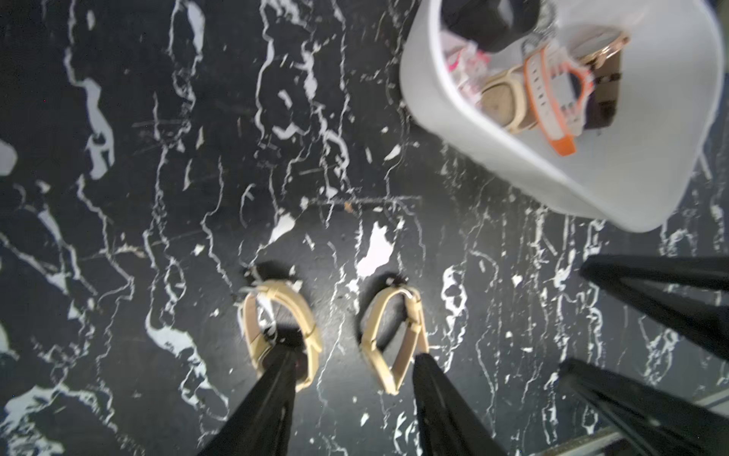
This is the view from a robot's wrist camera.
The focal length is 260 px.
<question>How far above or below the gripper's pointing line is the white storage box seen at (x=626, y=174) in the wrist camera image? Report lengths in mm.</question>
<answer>up 22mm</answer>
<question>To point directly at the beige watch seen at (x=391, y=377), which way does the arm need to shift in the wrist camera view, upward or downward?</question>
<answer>down</answer>
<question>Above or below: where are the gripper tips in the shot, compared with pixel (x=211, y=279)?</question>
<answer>below</answer>
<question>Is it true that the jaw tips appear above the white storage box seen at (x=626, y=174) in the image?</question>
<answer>no</answer>
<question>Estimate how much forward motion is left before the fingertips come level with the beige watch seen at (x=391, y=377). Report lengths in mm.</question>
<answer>49mm</answer>
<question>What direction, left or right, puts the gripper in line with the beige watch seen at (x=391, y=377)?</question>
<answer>right</answer>
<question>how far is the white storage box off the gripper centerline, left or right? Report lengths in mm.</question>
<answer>right 238mm</answer>
